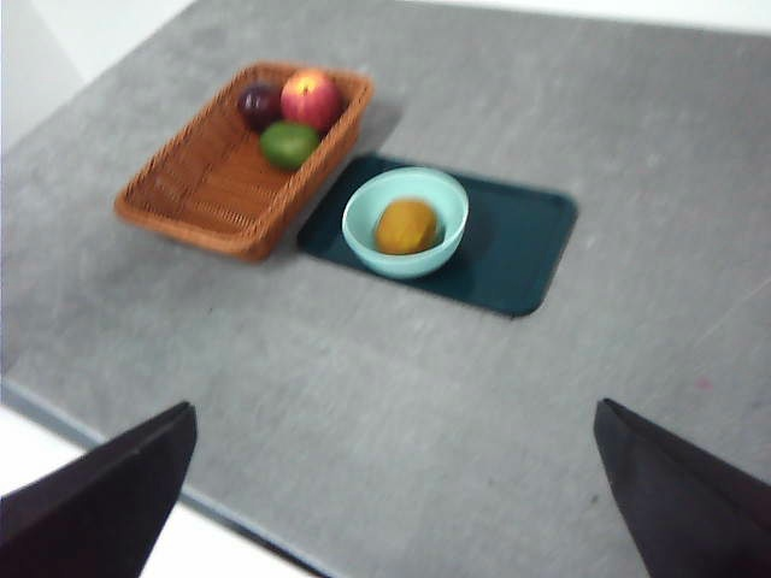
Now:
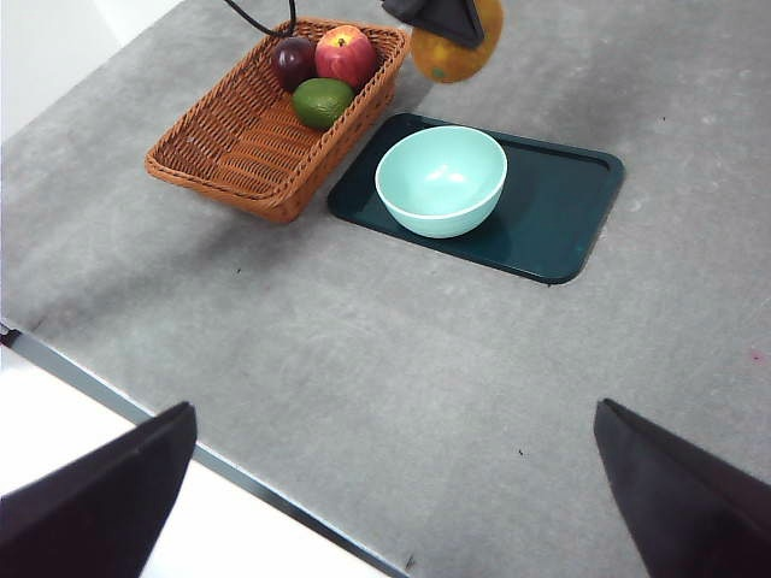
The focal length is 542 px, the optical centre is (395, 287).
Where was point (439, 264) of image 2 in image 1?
[407, 300]
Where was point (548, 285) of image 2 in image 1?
[511, 319]
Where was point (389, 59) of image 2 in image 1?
[353, 103]
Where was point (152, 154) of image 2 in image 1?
[121, 195]
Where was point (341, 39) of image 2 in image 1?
[306, 85]
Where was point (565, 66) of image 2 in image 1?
[520, 108]
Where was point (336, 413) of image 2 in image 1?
[312, 450]
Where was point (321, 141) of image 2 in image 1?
[289, 182]
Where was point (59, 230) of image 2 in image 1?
[26, 272]
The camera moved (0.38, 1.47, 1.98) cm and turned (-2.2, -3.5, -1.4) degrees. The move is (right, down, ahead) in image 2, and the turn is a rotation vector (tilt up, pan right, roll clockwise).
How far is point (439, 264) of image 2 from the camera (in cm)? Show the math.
In image 1: (407, 300)
Lens distortion: small
Without the rotation = (407, 300) rotated by (2.2, 3.5, 1.4) degrees = (440, 280)
Disparity in y = 280 − 264 = 16 px
Pixels from centre = 280 − 287 = -7 px
Depth = (focal length × move down − pixels from centre × move ahead) ÷ disparity = (542 × 1.47 − (-7) × 1.98) ÷ 16 = (796.74 − (-13.86)) ÷ 16 = 810.6 ÷ 16 = 50.7 cm
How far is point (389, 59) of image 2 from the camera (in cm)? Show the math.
In image 1: (353, 103)
Lens distortion: small
Without the rotation = (353, 103) rotated by (2.2, 3.5, 1.4) degrees = (391, 79)
Disparity in y = 79 − 59 = 20 px
Pixels from centre = 79 − 287 = -208 px
Depth = (focal length × move down − pixels from centre × move ahead) ÷ disparity = (542 × 1.47 − (-208) × 1.98) ÷ 20 = (796.74 − (-411.84)) ÷ 20 = 1208.58 ÷ 20 = 60.4 cm
